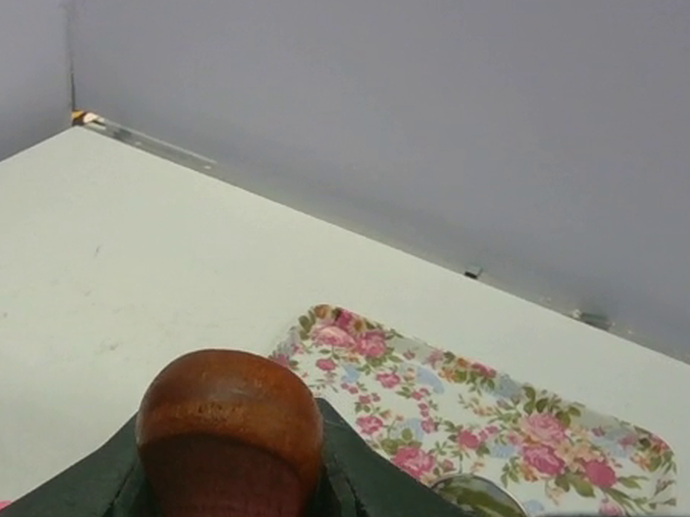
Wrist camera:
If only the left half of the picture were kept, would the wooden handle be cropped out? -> no
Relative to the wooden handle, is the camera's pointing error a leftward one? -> no
